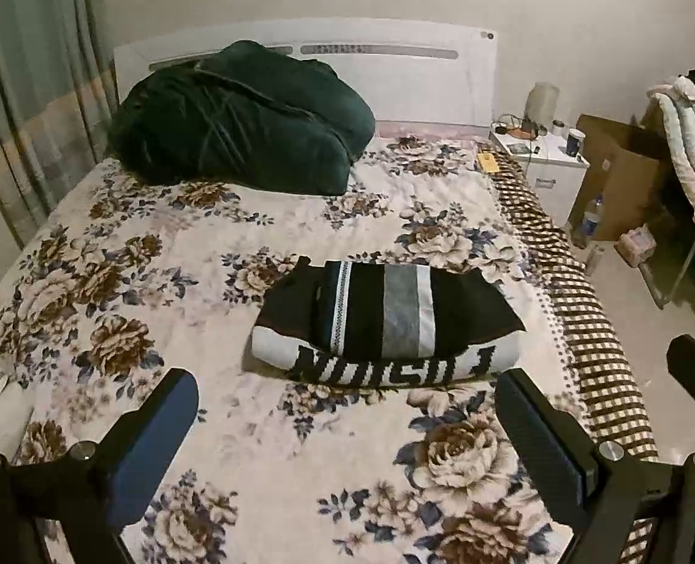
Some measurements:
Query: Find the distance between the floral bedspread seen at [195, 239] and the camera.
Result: 1.08 m
